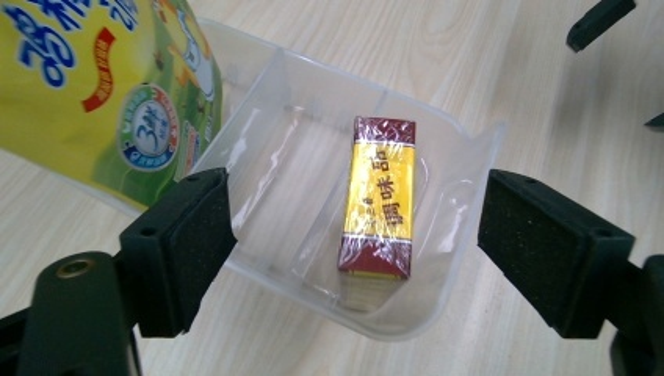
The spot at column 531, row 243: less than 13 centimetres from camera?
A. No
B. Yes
B. Yes
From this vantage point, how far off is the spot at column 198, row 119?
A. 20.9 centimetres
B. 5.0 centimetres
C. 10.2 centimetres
A. 20.9 centimetres
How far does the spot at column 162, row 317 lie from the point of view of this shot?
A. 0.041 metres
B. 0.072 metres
B. 0.072 metres
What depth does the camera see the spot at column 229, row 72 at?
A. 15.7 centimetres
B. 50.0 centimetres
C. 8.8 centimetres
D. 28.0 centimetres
D. 28.0 centimetres
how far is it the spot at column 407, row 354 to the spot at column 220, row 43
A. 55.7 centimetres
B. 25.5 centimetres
B. 25.5 centimetres
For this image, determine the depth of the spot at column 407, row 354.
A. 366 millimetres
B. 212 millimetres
B. 212 millimetres
